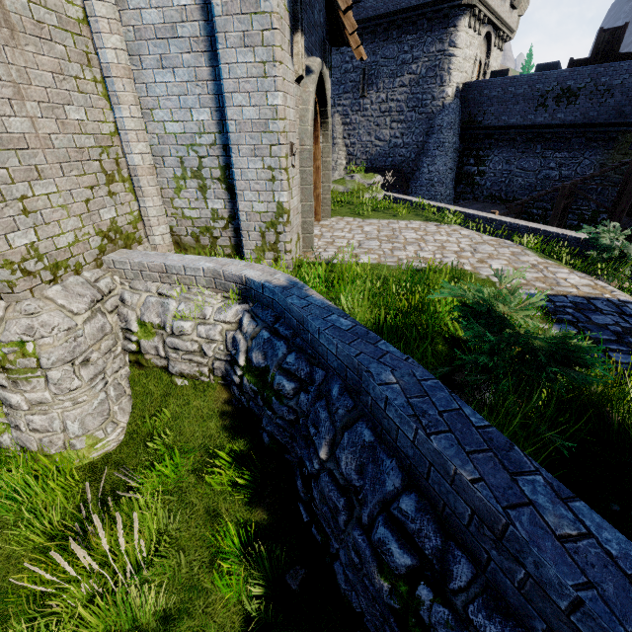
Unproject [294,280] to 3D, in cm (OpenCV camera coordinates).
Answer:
(-30, -50, 451)

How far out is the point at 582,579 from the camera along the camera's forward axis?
4.76 ft

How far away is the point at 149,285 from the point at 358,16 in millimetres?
26205

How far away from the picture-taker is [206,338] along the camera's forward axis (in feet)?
15.9

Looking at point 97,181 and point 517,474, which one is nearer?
point 517,474

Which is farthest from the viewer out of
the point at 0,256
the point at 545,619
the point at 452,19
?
the point at 452,19

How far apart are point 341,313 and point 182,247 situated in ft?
15.5

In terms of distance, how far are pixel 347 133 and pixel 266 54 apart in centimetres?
2383

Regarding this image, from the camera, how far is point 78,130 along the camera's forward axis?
16.1 ft

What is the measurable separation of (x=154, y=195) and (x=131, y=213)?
1.86 ft

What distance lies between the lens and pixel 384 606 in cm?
237

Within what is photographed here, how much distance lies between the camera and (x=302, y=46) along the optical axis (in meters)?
5.86

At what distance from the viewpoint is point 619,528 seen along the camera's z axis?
88.5 inches

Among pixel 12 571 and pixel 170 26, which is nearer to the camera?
pixel 12 571

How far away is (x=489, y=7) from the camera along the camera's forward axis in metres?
19.5

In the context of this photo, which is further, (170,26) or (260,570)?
(170,26)

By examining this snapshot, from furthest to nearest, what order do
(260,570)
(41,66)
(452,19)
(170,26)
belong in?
(452,19) → (170,26) → (41,66) → (260,570)

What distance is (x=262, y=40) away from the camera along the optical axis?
473cm

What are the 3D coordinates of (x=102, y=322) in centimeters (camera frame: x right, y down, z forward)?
(-342, 10, 505)

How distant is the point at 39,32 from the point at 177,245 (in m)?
3.53

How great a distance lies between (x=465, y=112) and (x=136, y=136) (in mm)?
23147

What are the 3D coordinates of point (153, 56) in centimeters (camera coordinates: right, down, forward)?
(-269, -429, 523)

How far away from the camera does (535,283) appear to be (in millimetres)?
5875
